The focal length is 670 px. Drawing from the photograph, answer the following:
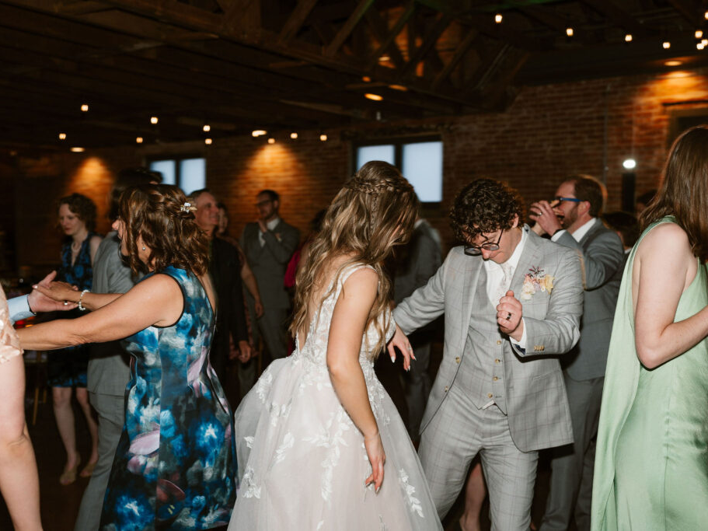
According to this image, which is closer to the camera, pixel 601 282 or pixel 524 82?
pixel 601 282

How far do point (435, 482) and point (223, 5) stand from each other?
4.35 metres

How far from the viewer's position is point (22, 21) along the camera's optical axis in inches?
221

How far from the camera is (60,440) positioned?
519cm

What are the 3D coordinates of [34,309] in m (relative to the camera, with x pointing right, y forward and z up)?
(-1.10, 2.32, -0.15)

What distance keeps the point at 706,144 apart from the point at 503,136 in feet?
25.1

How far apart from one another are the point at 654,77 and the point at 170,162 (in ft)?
29.3

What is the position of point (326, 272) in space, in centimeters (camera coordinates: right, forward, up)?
(-9, 210, -2)

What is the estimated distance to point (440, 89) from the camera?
27.2 ft

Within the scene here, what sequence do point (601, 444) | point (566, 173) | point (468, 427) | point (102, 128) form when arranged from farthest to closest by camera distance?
point (102, 128), point (566, 173), point (468, 427), point (601, 444)

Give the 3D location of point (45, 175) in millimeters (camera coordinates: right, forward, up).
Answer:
(-6999, 15324, 2046)

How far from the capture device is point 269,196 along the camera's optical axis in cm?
701

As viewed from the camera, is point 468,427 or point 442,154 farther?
point 442,154

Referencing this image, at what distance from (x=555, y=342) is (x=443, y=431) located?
2.00 feet

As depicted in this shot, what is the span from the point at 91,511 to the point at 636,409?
2064 millimetres

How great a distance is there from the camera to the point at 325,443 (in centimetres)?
205

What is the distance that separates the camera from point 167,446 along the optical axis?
221cm

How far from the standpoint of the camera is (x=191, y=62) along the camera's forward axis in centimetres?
705

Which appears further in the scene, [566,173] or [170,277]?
[566,173]

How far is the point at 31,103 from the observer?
372 inches

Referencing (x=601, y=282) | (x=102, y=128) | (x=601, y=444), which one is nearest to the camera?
(x=601, y=444)

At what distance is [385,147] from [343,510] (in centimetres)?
919

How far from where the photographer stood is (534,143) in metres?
9.06
